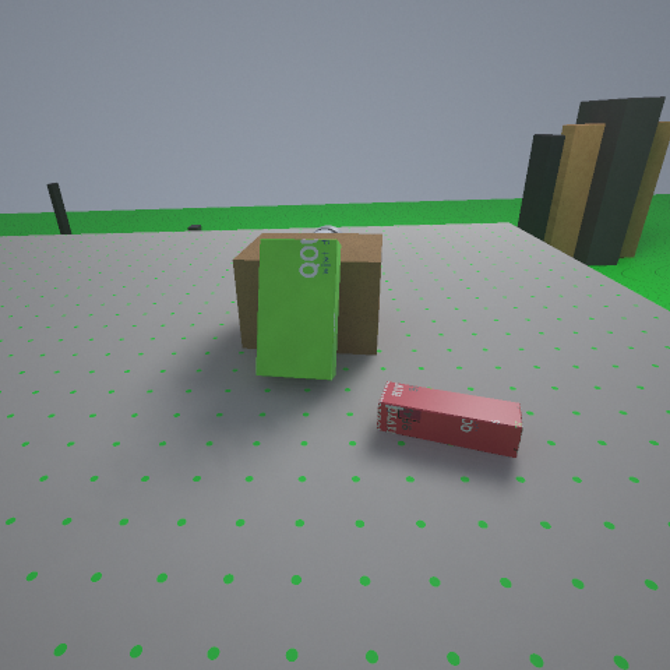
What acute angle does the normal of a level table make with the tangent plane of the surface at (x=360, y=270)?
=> 1°.
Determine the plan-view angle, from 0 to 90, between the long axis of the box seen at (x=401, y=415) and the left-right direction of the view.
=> 17°.
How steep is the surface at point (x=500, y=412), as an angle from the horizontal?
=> 0°.
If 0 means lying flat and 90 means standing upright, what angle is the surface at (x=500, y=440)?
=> 90°.
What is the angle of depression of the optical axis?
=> 26°.
